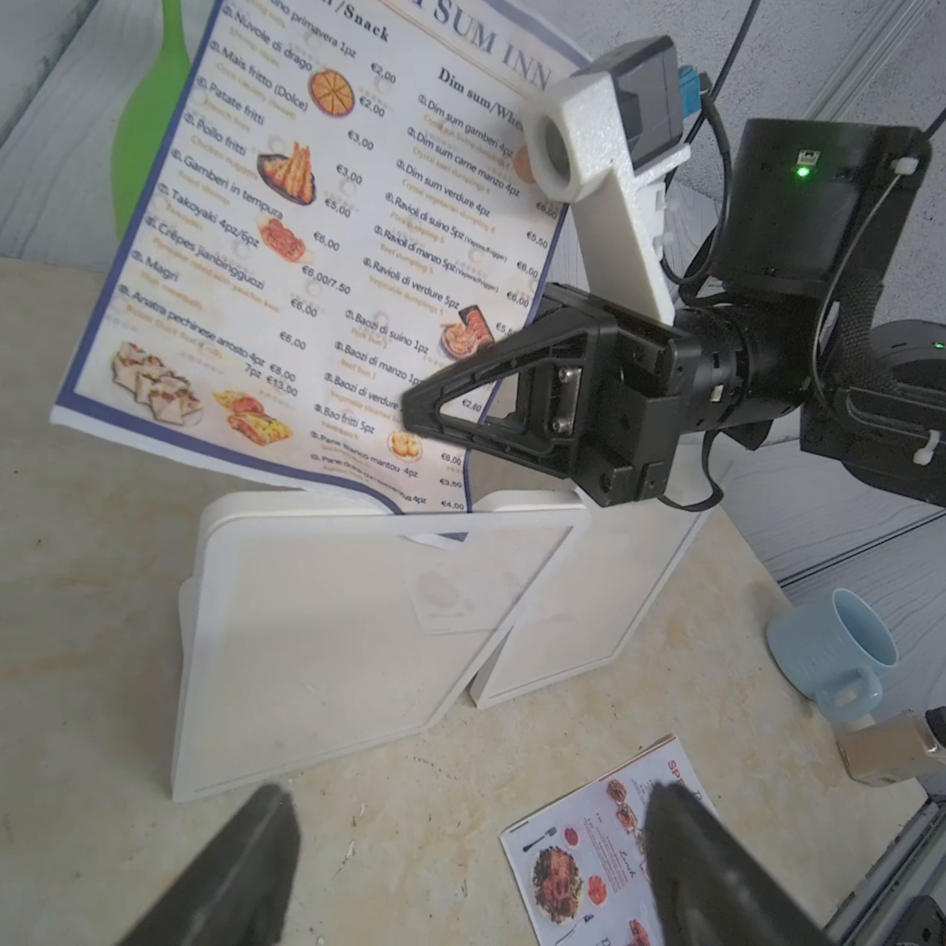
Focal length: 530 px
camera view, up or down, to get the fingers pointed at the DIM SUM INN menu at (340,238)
up

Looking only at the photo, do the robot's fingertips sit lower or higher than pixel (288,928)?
higher

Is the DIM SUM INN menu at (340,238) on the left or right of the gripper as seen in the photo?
left

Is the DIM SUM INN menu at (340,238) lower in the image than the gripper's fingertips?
no

